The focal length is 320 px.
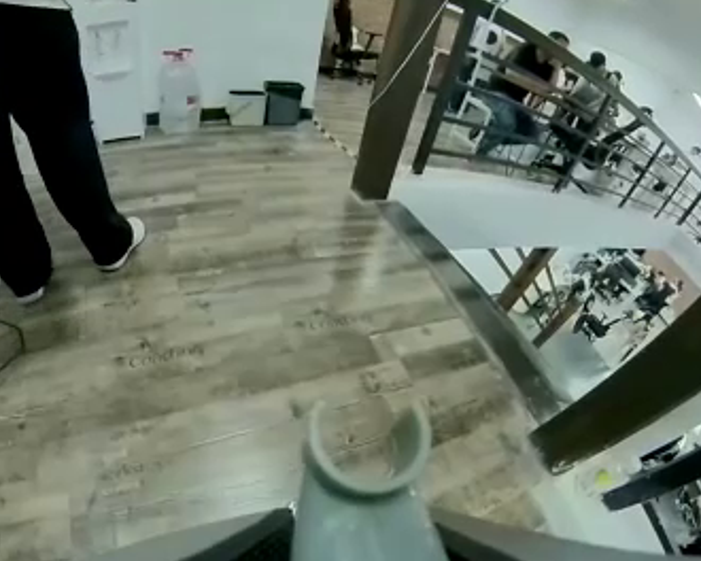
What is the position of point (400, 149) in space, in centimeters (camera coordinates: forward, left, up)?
(165.5, -25.5, 67.4)

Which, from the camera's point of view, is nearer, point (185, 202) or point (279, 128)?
point (185, 202)

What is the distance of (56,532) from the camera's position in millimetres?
416

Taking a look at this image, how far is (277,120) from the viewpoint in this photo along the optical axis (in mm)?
2482

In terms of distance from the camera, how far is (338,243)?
1.426 metres

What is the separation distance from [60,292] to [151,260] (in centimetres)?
36.6

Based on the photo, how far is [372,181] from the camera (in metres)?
1.751

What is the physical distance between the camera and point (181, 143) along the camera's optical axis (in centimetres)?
201.4

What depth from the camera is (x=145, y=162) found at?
1743 mm

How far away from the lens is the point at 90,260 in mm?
1074

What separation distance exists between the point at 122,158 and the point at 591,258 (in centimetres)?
708.4

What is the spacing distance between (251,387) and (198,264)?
577 mm

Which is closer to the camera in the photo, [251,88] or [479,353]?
[479,353]

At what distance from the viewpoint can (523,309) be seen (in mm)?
4039

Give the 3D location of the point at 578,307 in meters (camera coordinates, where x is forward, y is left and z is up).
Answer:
(4.435, -3.508, -0.263)

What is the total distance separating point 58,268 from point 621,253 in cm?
833.4

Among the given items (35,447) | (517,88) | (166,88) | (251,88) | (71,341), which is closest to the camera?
(35,447)

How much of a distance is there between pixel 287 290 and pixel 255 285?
0.116 meters

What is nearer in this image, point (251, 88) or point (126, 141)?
point (126, 141)

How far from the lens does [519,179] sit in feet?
8.341

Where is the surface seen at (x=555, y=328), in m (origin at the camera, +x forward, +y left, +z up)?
(4.049, -2.842, -0.552)

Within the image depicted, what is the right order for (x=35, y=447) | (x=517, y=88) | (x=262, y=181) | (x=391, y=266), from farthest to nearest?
(x=517, y=88) → (x=262, y=181) → (x=391, y=266) → (x=35, y=447)

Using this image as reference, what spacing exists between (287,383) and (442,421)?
0.475 m
